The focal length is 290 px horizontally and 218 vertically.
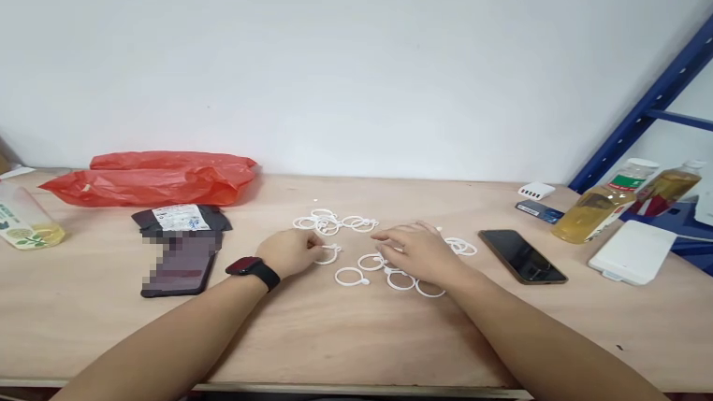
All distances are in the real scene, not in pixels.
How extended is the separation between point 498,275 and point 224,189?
0.555m

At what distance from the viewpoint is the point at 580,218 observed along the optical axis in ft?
1.866

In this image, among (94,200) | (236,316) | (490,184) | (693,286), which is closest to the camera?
(236,316)

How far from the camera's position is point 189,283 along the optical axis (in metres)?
0.386

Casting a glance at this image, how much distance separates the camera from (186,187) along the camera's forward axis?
553 millimetres

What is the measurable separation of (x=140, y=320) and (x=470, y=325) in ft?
1.418

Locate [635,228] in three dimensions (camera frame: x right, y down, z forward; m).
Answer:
(0.527, 0.074, 0.590)

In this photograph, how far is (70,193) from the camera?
21.29 inches

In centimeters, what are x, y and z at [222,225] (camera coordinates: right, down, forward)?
(-25.7, 6.5, 52.9)

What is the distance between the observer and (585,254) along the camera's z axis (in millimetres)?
534

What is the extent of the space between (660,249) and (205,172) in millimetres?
844

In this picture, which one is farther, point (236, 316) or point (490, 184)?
point (490, 184)

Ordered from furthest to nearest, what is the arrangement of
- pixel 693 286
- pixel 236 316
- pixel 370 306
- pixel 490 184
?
pixel 490 184 → pixel 693 286 → pixel 370 306 → pixel 236 316

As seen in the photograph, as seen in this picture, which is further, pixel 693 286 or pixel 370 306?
pixel 693 286

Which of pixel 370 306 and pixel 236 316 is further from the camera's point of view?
pixel 370 306

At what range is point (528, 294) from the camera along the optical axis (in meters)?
0.430

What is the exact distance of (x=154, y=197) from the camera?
54.0cm

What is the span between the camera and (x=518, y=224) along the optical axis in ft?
2.039

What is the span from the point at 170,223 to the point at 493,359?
55.6 cm

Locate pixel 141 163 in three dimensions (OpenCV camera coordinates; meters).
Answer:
(-0.500, -0.112, 0.645)

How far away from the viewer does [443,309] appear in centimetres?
38.7

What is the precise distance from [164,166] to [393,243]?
23.12 inches

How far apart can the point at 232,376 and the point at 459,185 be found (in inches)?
26.98
